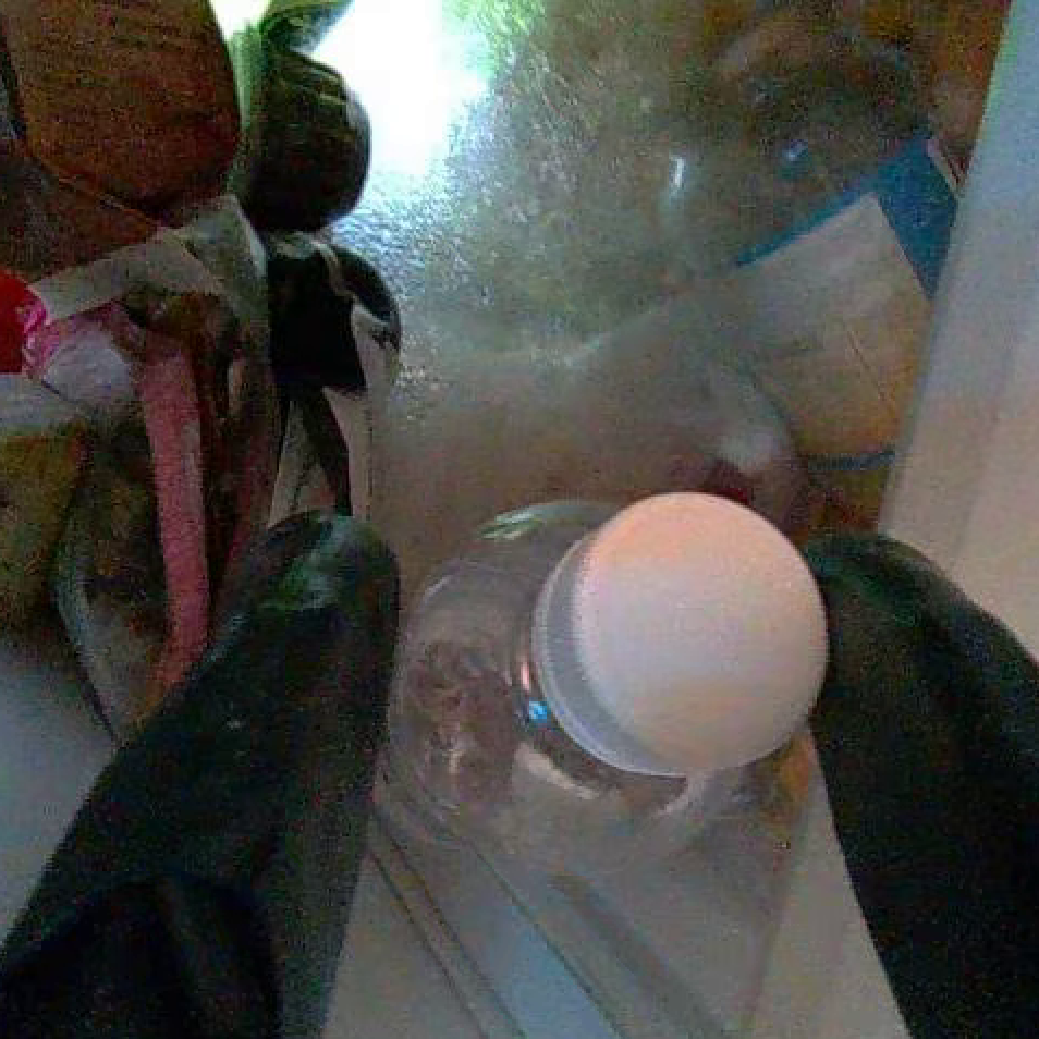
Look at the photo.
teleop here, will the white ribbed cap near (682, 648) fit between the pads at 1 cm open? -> No.
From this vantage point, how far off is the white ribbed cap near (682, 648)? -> About 8.9 cm.
